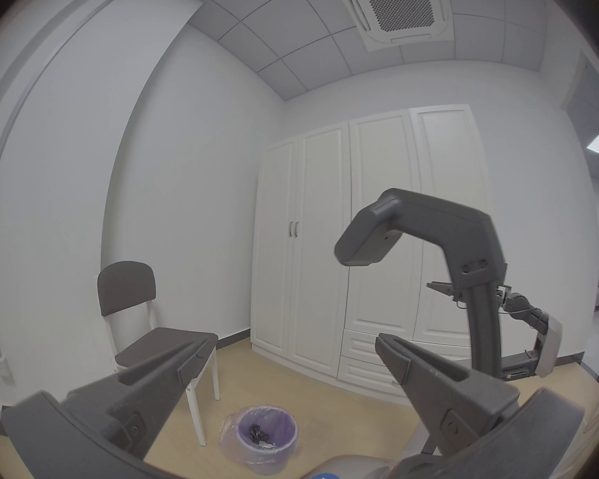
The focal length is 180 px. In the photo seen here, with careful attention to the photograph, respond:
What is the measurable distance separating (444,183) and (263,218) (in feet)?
3.994

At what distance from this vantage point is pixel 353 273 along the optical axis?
3.330 ft

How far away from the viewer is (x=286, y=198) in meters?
1.307

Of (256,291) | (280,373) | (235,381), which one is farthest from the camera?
(256,291)

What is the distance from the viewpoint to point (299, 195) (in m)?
1.246

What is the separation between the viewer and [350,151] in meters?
1.062

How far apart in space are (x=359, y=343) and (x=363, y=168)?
1.022m

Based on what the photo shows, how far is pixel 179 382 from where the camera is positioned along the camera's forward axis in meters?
0.056

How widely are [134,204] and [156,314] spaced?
719 mm

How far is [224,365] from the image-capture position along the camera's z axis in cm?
110.0

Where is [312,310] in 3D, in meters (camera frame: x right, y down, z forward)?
(0.086, 0.456, 1.131)

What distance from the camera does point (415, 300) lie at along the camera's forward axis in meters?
0.821

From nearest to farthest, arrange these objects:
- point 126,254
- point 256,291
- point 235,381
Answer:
point 126,254 < point 235,381 < point 256,291

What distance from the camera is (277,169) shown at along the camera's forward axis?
54.06 inches

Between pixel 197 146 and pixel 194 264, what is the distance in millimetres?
903

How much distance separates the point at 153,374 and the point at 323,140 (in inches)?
53.44

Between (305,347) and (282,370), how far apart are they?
270 millimetres

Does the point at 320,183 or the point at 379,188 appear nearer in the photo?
the point at 379,188

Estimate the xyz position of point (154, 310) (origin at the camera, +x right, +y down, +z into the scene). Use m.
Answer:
(-0.951, 0.458, 0.931)

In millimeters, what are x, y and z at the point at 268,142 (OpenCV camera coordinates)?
(-325, -1073, 1863)

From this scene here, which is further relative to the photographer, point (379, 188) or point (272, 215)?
point (272, 215)

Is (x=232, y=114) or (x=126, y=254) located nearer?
(x=126, y=254)

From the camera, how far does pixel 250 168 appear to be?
1.667 metres
